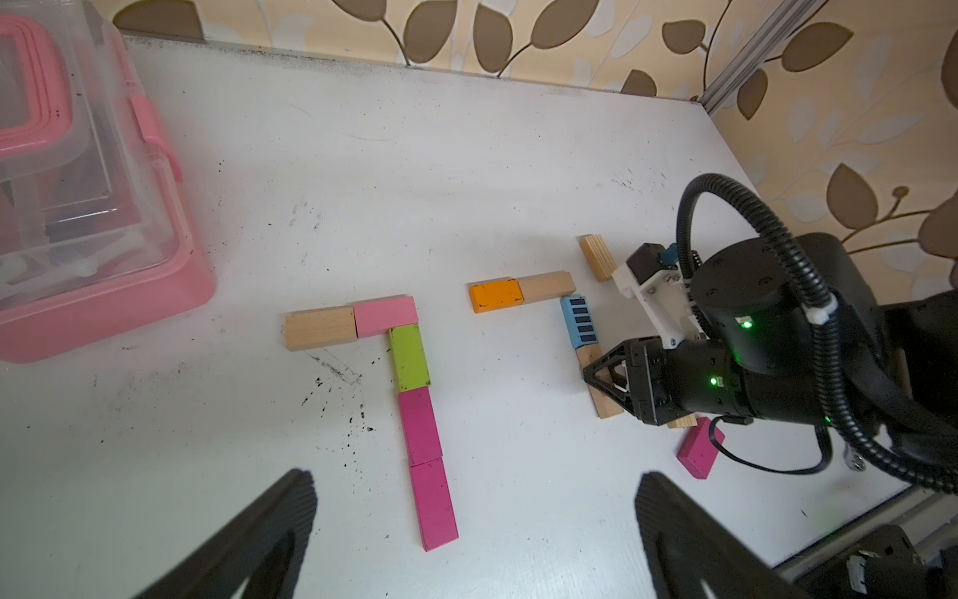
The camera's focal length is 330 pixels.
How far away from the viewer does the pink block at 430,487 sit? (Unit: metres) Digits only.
0.29

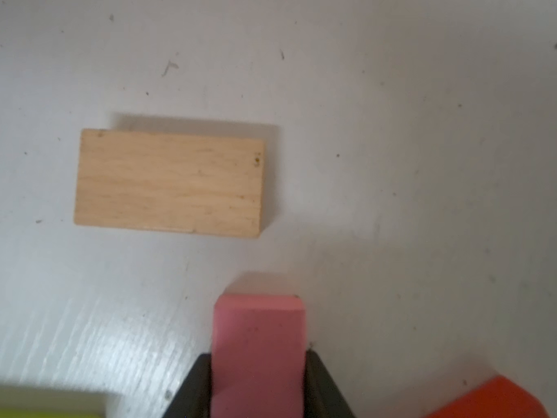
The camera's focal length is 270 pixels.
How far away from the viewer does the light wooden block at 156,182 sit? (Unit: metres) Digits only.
0.09

